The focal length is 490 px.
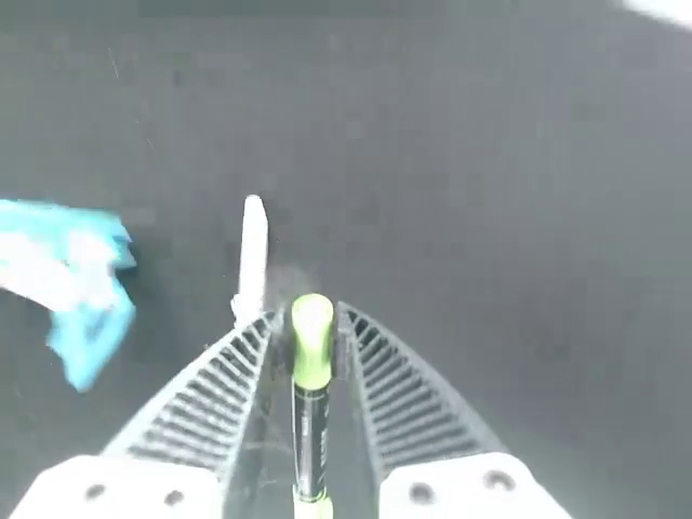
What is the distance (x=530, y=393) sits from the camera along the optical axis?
0.306m

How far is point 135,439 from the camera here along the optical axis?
0.277ft

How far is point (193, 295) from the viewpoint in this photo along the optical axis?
29.9cm

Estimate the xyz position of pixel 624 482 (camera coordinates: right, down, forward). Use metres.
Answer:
(0.164, 0.136, 0.297)

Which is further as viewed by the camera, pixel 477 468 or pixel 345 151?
pixel 345 151

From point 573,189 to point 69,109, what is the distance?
34.3 centimetres

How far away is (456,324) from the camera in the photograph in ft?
1.025

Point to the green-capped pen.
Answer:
(313, 416)

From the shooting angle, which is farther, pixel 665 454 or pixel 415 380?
pixel 665 454

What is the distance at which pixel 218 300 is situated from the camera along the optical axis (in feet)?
0.986

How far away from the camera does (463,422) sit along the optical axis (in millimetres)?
91

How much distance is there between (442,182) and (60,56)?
270mm

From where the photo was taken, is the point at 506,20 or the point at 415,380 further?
the point at 506,20

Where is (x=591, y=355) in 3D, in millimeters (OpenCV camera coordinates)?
(154, 62, 316)

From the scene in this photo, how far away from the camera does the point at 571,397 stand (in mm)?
308

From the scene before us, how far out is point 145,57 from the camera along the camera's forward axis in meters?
0.331

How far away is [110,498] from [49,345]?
0.256 metres

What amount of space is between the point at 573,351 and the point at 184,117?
0.298 metres
